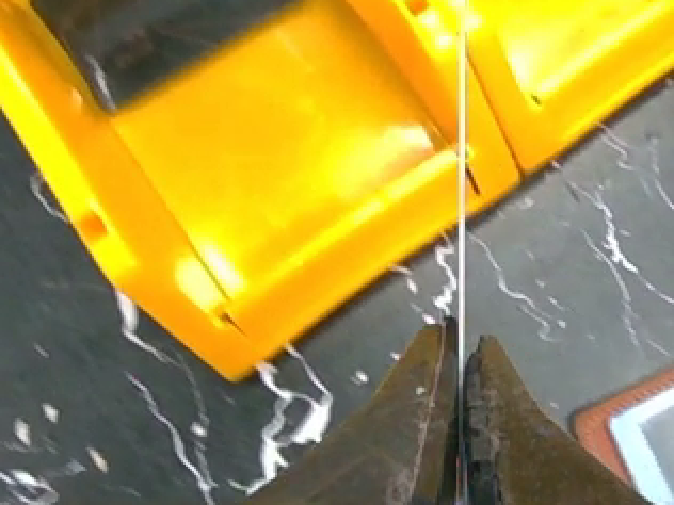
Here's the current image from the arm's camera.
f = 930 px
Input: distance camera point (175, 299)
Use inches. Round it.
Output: It's about 11 in away.
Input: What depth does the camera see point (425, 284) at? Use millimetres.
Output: It's 339 mm away.
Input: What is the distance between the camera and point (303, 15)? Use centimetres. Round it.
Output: The depth is 35 cm.
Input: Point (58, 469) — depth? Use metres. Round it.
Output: About 0.35 m.
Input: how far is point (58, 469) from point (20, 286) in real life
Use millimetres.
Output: That's roughly 67 mm.
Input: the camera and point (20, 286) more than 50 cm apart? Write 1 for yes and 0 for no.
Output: 0
